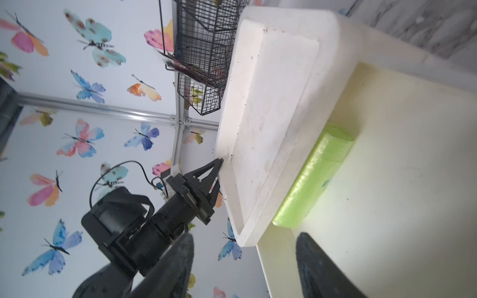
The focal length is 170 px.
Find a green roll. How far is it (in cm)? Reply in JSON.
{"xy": [333, 144], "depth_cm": 16.3}
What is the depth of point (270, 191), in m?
0.171
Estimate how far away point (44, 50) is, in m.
0.474
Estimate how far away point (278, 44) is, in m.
0.201
